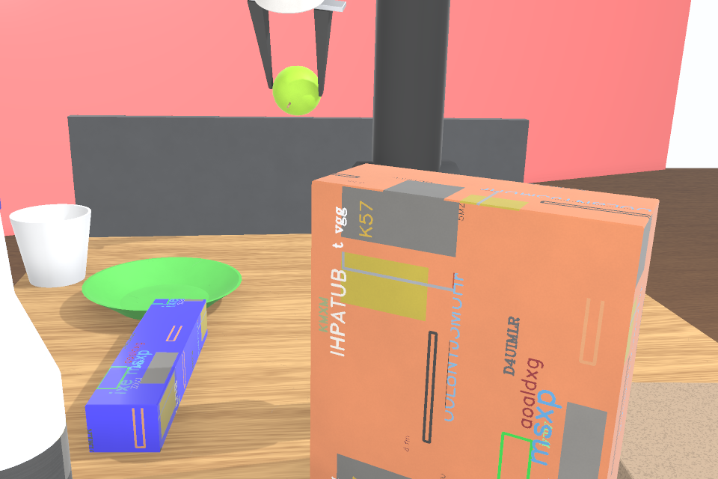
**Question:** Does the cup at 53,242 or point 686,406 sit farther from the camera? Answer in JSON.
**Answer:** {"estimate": "cup at 53,242"}

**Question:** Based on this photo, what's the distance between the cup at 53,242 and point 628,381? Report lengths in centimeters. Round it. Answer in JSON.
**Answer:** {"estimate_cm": 62}

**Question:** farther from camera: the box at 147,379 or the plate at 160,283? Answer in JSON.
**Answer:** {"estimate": "plate"}

